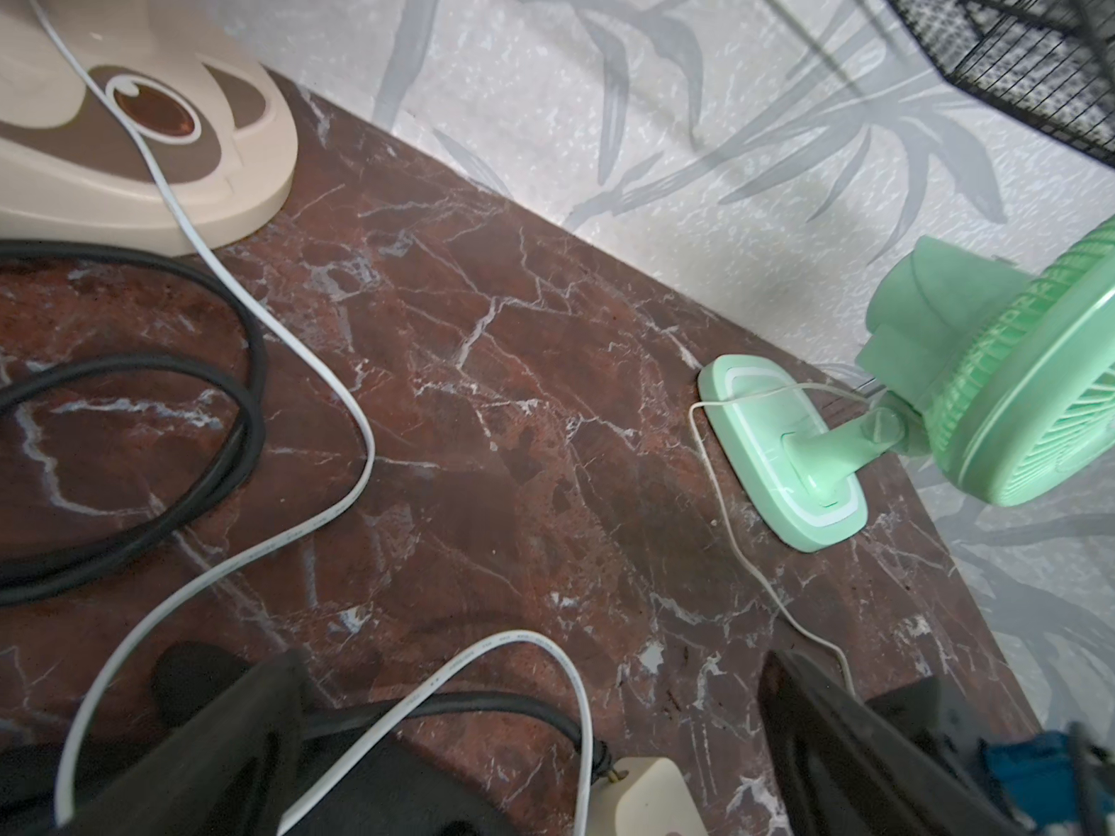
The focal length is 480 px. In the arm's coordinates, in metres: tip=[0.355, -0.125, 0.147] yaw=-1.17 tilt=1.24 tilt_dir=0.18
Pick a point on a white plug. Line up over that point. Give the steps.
White plug: at (646, 805)
Spot straight below the gripper: (364, 750)
Offset right in the picture ≈ 0.121 m
Offset up in the picture ≈ -0.012 m
Picture right, in the arm's axes = (cos(yaw), sin(yaw)) = (cos(-1.17), sin(-1.17)) = (0.390, -0.921)
Picture up, in the arm's axes = (-sin(yaw), cos(yaw)) = (0.921, 0.390)
Move = offset right · picture right + offset up · picture up = 0.121 · (0.390, -0.921) + (-0.012) · (0.921, 0.390) = (0.036, -0.116) m
Target = tip + move = (0.355, -0.125) + (0.036, -0.116) = (0.391, -0.241) m
Distance to move = √(0.036² + (-0.116)²) = 0.121 m
Lined up before the move (within 0.02 m)? 0.121 ≥ 0.02, so no
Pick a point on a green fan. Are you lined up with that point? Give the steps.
Green fan: at (1024, 368)
Spot straight below the gripper: (364, 750)
Offset right in the picture ≈ 0.284 m
Offset up in the picture ≈ 0.166 m
Picture right, in the arm's axes = (cos(yaw), sin(yaw)) = (cos(-1.17), sin(-1.17)) = (0.390, -0.921)
Picture up, in the arm's axes = (-sin(yaw), cos(yaw)) = (0.921, 0.390)
Move = offset right · picture right + offset up · picture up = 0.284 · (0.390, -0.921) + 0.166 · (0.921, 0.390) = (0.264, -0.197) m
Target = tip + move = (0.355, -0.125) + (0.264, -0.197) = (0.619, -0.322) m
Distance to move = √(0.264² + (-0.197)²) = 0.329 m
Lined up (within 0.02 m)? 0.329 ≥ 0.02, so no
